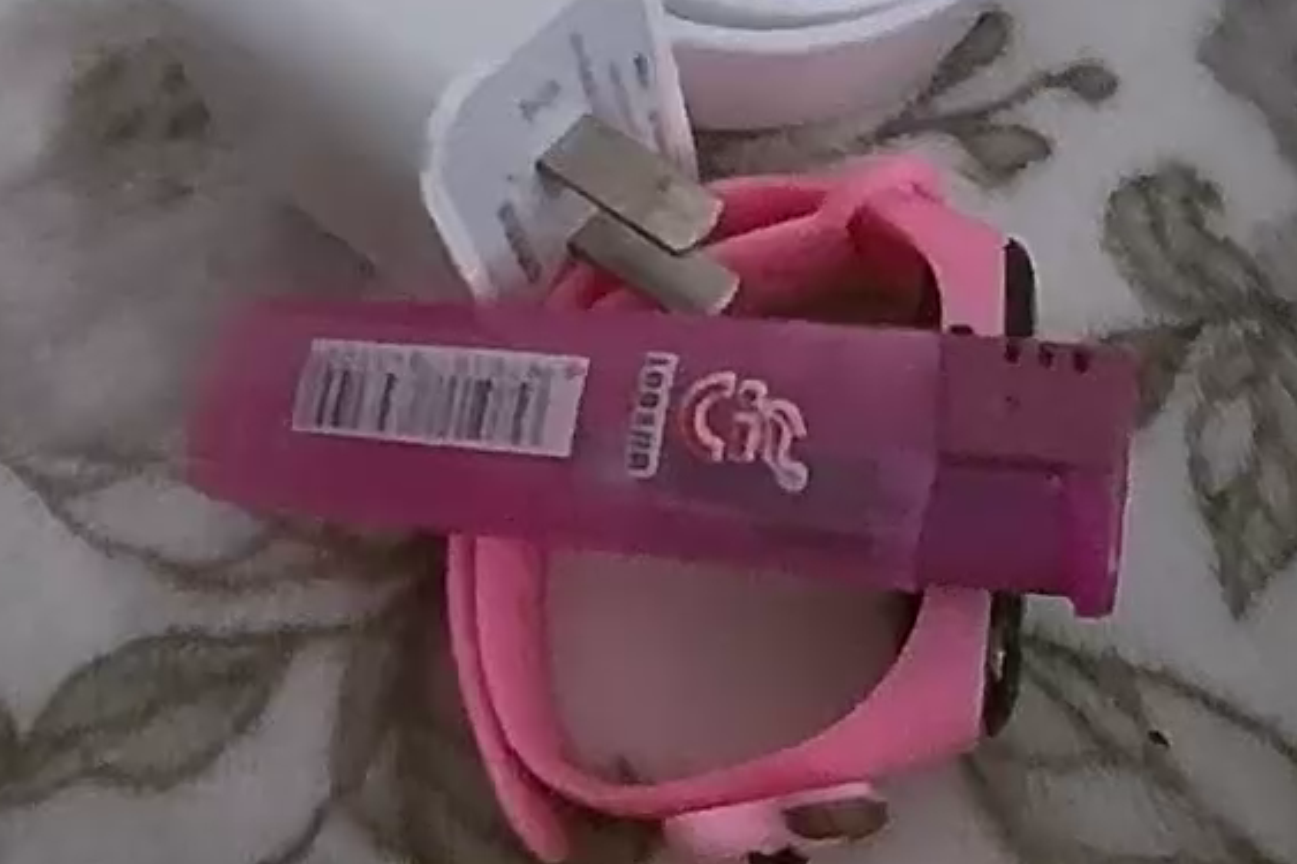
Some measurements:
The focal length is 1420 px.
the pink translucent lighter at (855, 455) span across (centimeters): 2
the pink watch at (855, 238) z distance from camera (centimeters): 13
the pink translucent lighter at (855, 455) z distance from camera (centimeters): 10
